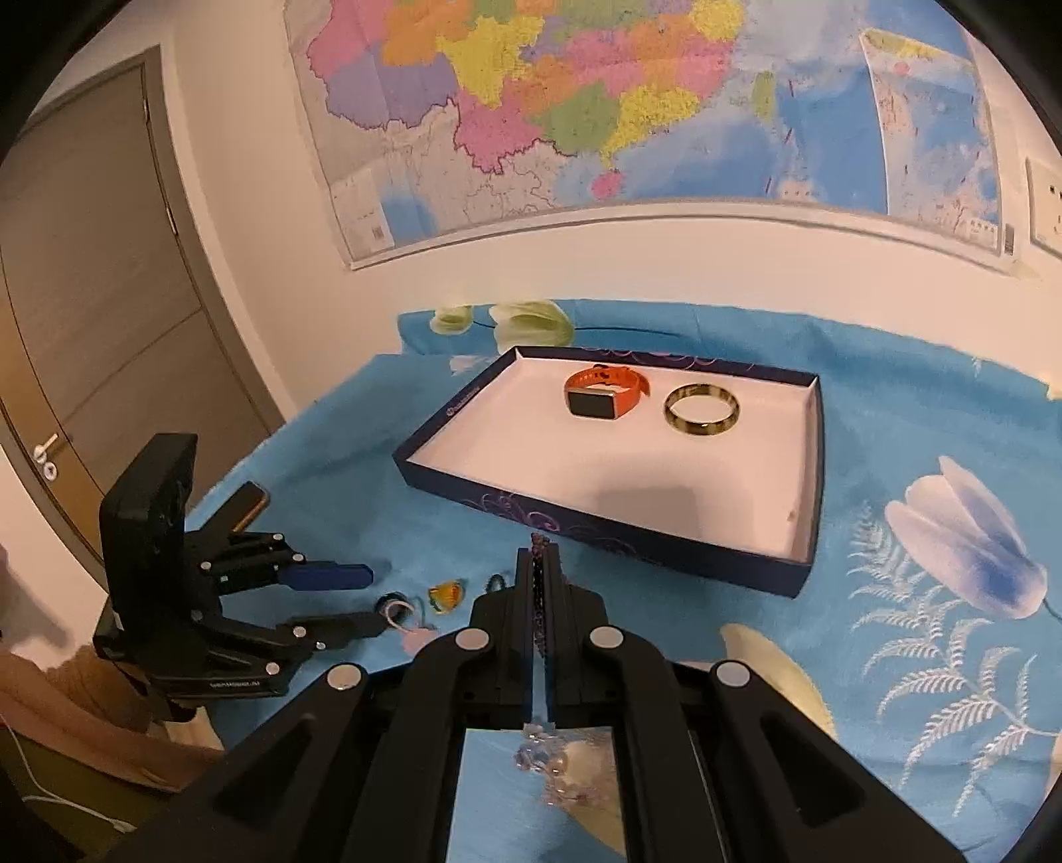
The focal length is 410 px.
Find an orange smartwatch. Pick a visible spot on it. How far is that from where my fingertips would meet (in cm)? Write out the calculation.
Where the fingertips would meet: pixel (536, 571), depth ≈ 12.9 cm
Orange smartwatch: pixel (591, 403), depth ≈ 32.4 cm
Ahead = object depth - fingertip depth = 32.4 - 12.9 = 19.5 cm
Right of the fingertips ≈ 4.6 cm
Down from the fingertips ≈ -8.2 cm
Straight-line distance = √(ahead² + right² + down²) = √(19.5² + 4.6² + (-8.2)²) = 21.6 cm
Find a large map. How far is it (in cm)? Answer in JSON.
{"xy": [451, 115], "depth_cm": 35.0}
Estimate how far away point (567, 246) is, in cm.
41.0
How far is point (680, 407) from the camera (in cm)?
31.5
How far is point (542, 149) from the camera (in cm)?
34.0
